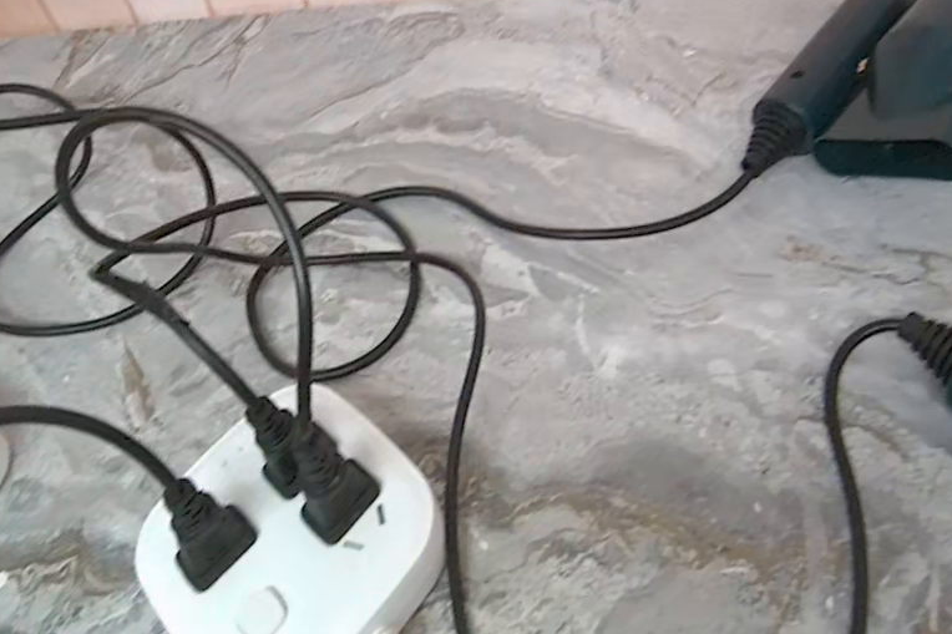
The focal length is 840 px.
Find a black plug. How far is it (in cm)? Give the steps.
Location: (217, 533)
Endpoints: (165, 495), (232, 565)
Apparent size = √((232 - 165)² + (565 - 495)²) = 97 px
Actual size ≈ 3.5 cm
Distance = focal length · actual size / apparent size = 840 · 3.5 / 97 = 30.3 cm
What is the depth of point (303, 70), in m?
0.552
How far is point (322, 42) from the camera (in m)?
0.567
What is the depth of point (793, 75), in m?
0.411
